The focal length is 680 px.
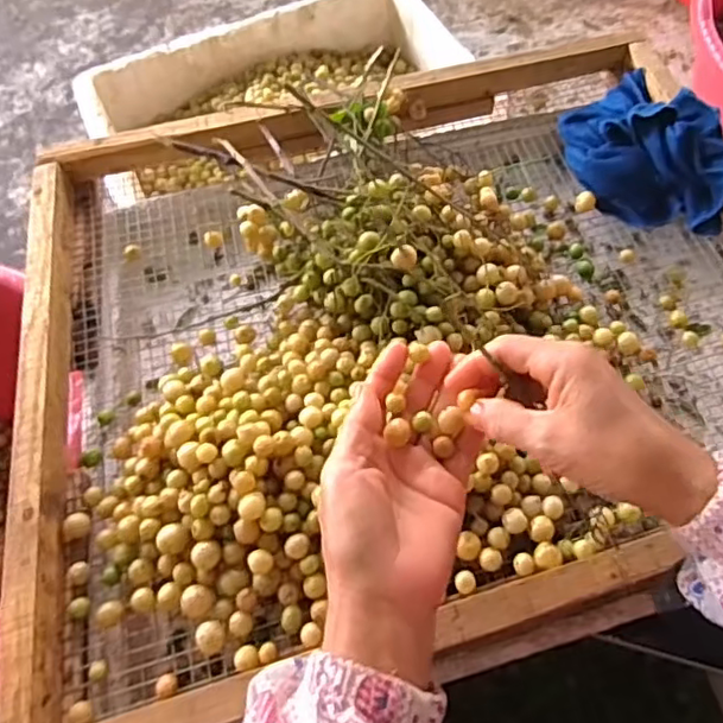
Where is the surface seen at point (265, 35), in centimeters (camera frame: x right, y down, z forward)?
(-12.8, -45.3, 88.8)

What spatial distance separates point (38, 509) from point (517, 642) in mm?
308

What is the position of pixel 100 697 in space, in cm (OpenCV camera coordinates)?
(-15.3, 19.7, 46.5)

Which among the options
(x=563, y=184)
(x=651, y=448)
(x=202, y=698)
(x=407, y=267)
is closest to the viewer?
(x=651, y=448)

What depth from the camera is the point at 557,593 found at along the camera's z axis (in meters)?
0.402

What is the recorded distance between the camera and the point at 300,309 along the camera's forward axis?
1.765 feet

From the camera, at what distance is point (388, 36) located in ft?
3.121

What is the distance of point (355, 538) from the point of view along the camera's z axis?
0.334 meters

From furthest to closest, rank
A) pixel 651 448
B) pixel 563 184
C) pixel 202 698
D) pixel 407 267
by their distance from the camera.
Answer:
pixel 563 184 → pixel 407 267 → pixel 202 698 → pixel 651 448

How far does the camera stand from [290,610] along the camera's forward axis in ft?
1.445

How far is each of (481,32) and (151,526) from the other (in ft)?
3.458

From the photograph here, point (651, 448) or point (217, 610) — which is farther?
point (217, 610)

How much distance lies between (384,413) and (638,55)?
46.2 centimetres

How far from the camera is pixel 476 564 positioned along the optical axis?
0.437 m

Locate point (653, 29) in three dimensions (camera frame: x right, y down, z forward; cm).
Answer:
(53.1, -60.6, 109.8)

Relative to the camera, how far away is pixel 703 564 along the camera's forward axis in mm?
312

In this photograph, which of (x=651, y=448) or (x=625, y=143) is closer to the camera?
(x=651, y=448)

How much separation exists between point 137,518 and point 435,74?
441mm

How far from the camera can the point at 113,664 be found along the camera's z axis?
47.1 cm

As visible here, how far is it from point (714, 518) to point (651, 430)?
0.148ft

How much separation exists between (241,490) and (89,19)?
1.196 m

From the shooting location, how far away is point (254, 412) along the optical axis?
1.559ft
